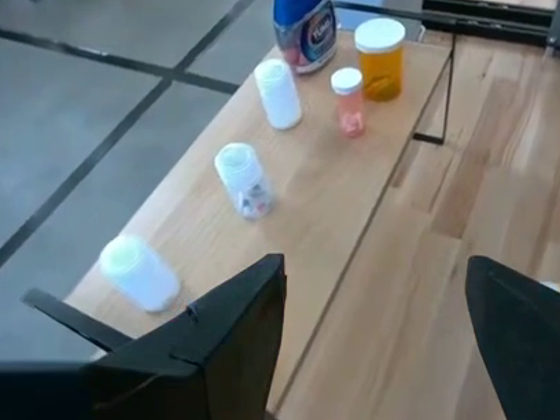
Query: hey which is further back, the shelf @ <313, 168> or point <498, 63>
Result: point <498, 63>
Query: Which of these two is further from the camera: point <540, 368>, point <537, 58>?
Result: point <537, 58>
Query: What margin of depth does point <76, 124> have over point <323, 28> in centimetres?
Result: 168.9
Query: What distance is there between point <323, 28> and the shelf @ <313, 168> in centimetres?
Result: 15.6
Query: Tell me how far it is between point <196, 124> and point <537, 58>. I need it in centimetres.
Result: 153.3
